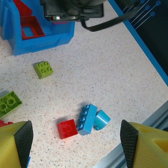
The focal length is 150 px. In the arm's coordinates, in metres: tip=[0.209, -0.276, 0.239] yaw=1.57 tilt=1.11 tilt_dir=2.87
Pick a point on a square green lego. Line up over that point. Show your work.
Square green lego: at (44, 69)
Spot straight below the gripper: (15, 155)
Error right in the picture ≈ 0.024 m
Error up in the picture ≈ 0.176 m
Picture right, in the arm's axes = (cos(yaw), sin(yaw)) = (cos(1.57), sin(1.57)) = (0.001, 1.000)
Picture up, in the arm's axes = (-sin(yaw), cos(yaw)) = (-1.000, 0.001)
Move = error right · picture right + error up · picture up = 0.024 · (0.001, 1.000) + 0.176 · (-1.000, 0.001) = (-0.176, 0.024) m
Goal = tip + move = (0.209, -0.276) + (-0.176, 0.024) = (0.033, -0.252) m
Length of the move = √((-0.176)² + 0.024²) = 0.178 m
Lined up before moving (within 0.02 m)? 0.178 ≥ 0.02, so no
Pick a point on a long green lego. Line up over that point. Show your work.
Long green lego: at (1, 107)
Spot straight below the gripper: (15, 155)
Error right in the picture ≈ -0.042 m
Error up in the picture ≈ 0.074 m
Picture right, in the arm's axes = (cos(yaw), sin(yaw)) = (cos(1.57), sin(1.57)) = (0.001, 1.000)
Picture up, in the arm's axes = (-sin(yaw), cos(yaw)) = (-1.000, 0.001)
Move = error right · picture right + error up · picture up = -0.042 · (0.001, 1.000) + 0.074 · (-1.000, 0.001) = (-0.074, -0.042) m
Goal = tip + move = (0.209, -0.276) + (-0.074, -0.042) = (0.135, -0.318) m
Length of the move = √((-0.074)² + (-0.042)²) = 0.085 m
Lined up before moving (within 0.02 m)? 0.085 ≥ 0.02, so no
